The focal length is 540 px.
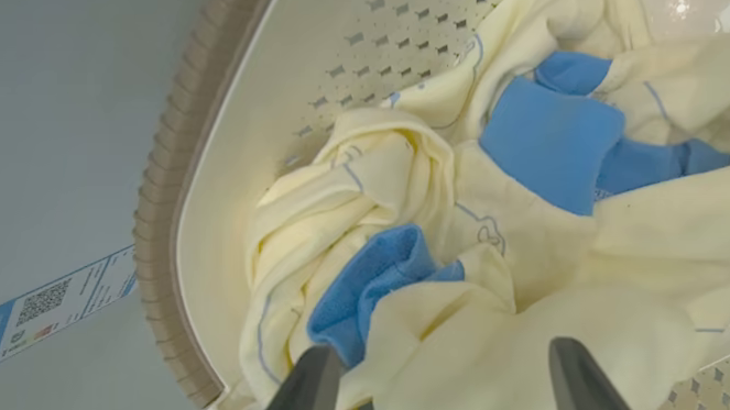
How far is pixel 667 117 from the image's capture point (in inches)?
8.42

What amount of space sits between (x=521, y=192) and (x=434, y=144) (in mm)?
40

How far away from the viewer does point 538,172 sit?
0.212 meters

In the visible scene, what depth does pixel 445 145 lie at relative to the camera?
0.724 feet

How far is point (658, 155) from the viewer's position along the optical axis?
0.214 metres

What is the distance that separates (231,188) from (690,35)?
198mm

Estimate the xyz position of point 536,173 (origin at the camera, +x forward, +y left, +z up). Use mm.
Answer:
(212, -68, 13)

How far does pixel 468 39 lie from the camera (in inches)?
9.70

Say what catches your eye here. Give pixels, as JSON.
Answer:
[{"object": "clothes", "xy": [507, 257]}, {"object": "small blue label", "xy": [45, 310]}]

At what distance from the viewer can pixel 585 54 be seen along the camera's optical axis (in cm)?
22.2

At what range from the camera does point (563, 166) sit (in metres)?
0.209

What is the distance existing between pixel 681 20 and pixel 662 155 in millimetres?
59

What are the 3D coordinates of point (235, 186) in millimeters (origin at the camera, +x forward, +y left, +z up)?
(212, 48, 6)

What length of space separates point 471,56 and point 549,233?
0.083 m

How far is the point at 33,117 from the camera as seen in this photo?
0.244 metres
